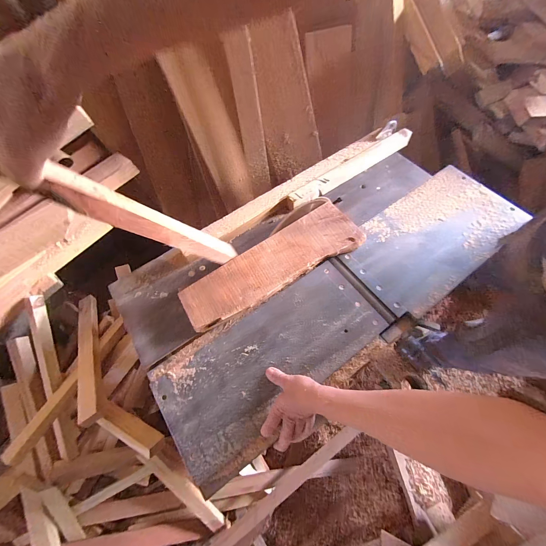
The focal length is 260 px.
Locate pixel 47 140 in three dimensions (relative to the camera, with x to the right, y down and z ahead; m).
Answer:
(-0.195, -0.114, 0.220)

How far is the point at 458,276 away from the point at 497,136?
2.707 feet

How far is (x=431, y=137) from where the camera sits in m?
1.079

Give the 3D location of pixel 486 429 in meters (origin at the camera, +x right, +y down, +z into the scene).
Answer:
(0.214, 0.157, 0.257)

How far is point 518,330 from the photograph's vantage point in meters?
0.500

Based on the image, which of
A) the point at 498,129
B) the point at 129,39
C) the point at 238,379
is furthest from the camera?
the point at 498,129

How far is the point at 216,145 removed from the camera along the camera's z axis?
0.812 m

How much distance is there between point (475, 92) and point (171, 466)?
1.707 m

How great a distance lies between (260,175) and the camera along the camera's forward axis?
857 millimetres

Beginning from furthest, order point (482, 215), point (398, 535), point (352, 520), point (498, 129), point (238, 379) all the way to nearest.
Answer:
point (498, 129) → point (352, 520) → point (398, 535) → point (482, 215) → point (238, 379)

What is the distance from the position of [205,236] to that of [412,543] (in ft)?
3.352

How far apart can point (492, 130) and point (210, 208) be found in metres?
1.158

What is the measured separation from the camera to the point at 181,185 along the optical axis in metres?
0.863

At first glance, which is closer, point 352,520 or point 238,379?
point 238,379

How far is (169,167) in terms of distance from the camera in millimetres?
821

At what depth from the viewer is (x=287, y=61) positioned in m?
0.675

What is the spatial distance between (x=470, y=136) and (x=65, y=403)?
5.526 ft

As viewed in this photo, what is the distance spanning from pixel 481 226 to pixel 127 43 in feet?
2.671

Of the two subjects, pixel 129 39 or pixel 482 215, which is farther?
pixel 482 215

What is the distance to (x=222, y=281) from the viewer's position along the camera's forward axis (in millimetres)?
590

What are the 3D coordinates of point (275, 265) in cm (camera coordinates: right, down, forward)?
(0.5, -1.9, 61.0)

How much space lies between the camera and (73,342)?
3.167 ft
